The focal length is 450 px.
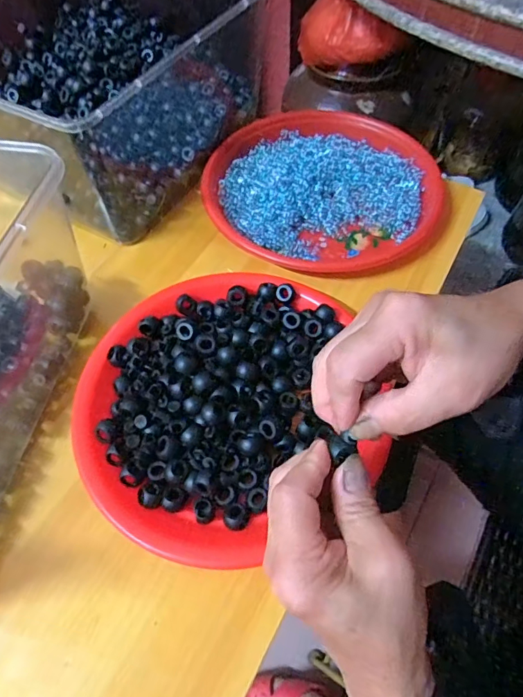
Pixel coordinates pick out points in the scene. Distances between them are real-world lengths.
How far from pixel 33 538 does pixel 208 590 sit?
128 millimetres

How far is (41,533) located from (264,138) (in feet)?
1.488

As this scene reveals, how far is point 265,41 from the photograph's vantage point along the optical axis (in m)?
1.042

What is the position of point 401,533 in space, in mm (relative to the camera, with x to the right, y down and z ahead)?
(204, 269, 646)

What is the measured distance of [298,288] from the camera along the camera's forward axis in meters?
0.389

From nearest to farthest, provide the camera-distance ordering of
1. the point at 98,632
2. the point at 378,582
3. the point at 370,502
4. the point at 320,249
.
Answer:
the point at 378,582 < the point at 370,502 < the point at 98,632 < the point at 320,249

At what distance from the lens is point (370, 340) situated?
0.695ft

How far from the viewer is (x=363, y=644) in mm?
194

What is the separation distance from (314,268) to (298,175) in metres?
0.128

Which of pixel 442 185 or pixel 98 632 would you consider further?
pixel 442 185

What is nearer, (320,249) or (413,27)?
(320,249)

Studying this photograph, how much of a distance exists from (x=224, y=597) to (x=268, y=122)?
49.1cm

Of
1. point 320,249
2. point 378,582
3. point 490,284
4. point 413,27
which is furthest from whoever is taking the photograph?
point 490,284

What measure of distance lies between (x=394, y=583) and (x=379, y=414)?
3.00 inches

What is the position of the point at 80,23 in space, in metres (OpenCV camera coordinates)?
(-0.222, -0.400, 0.552)

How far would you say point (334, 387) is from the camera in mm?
219

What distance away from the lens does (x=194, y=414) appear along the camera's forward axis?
324mm

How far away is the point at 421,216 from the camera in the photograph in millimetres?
455

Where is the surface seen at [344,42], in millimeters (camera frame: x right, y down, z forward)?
(158, -582, 848)

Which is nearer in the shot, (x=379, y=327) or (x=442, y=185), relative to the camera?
(x=379, y=327)

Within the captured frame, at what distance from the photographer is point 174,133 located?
47.8 centimetres

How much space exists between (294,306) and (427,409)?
7.65 inches

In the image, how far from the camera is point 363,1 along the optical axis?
0.679m
